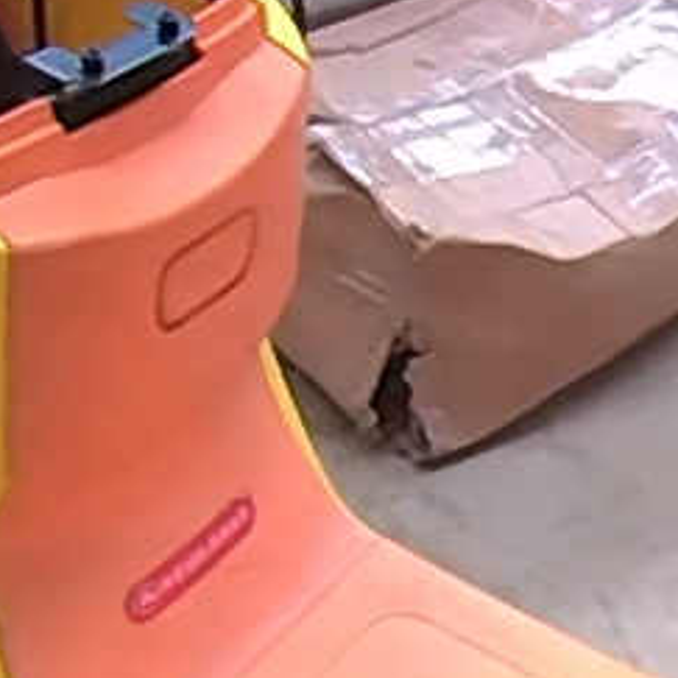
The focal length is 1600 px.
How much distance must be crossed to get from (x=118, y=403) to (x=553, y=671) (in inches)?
10.83

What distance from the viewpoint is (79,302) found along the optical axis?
24.47 inches

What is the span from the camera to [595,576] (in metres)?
1.140

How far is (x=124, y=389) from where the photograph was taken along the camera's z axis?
66.8 cm

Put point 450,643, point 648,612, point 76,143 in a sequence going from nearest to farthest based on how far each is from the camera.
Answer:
point 76,143
point 450,643
point 648,612

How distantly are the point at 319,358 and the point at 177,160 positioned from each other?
0.561 m

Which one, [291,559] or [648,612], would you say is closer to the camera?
[291,559]

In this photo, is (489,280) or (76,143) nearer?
(76,143)

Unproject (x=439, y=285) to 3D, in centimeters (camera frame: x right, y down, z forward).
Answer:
(7.2, -3.8, 114.8)

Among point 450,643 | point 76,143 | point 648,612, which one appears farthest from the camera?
point 648,612

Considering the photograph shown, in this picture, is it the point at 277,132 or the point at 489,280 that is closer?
the point at 277,132

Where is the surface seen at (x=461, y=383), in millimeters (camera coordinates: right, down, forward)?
(91, 33, 1185)

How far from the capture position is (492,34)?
51.53 inches

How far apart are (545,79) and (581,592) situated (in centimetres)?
40.5

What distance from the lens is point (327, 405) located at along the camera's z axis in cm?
121.4

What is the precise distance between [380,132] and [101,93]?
59.0 centimetres

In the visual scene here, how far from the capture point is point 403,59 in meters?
1.291

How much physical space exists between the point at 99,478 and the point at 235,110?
0.560 ft

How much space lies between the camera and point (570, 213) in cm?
117.4

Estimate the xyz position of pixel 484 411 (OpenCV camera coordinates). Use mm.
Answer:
(109, 54, 1204)

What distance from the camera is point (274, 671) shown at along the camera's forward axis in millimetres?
784

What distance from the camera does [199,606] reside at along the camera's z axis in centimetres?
76.6
